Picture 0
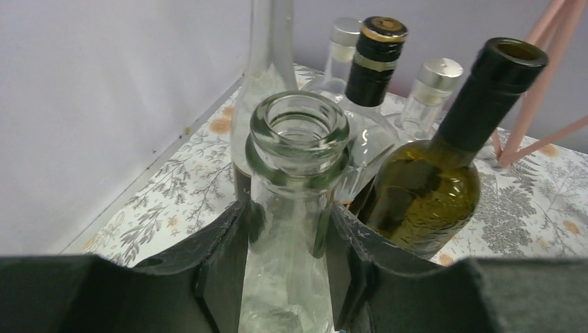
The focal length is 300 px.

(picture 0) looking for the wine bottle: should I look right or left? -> right
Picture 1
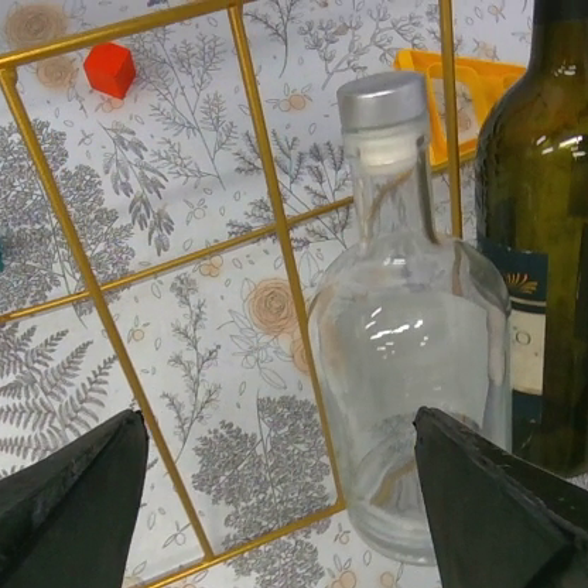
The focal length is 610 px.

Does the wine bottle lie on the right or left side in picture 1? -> right
